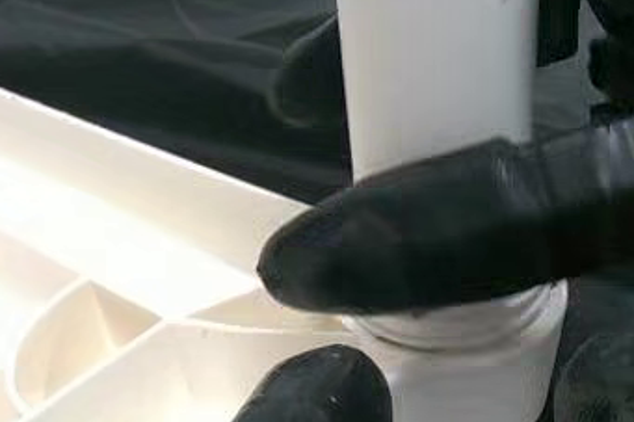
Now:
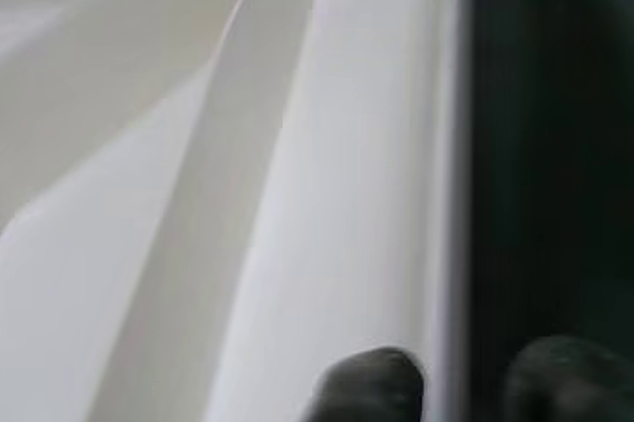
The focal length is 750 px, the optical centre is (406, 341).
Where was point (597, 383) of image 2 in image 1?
on the gripper
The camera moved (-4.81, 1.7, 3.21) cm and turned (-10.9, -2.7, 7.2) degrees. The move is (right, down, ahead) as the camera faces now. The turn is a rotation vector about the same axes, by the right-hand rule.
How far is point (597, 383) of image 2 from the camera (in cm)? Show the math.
In image 1: it moves with the camera, so can't triangulate
Depth by eye ≈ 7.8 cm
